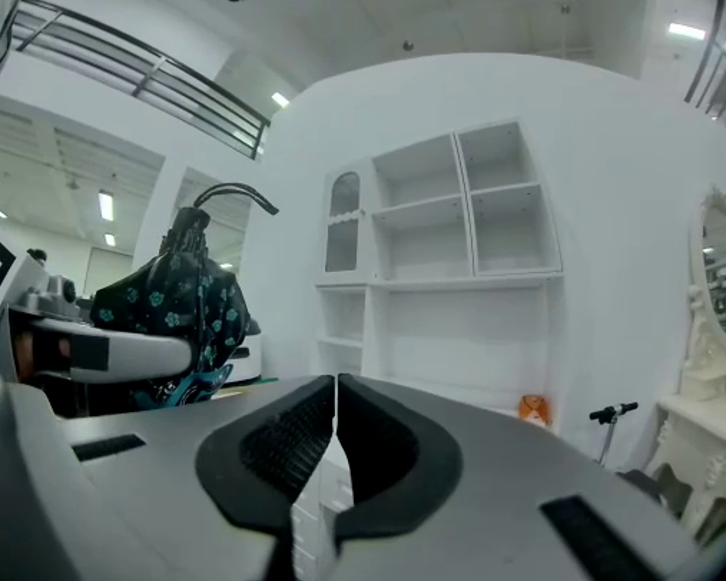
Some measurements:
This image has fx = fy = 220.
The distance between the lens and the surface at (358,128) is 1.37 m.
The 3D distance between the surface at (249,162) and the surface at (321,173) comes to 1.41 m.
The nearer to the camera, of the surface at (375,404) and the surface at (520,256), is the surface at (375,404).
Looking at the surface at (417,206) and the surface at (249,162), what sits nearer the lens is the surface at (417,206).
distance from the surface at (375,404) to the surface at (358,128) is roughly 1.82 m
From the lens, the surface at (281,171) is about 1.87 m away.
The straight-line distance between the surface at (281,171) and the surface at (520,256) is 2.12 m.
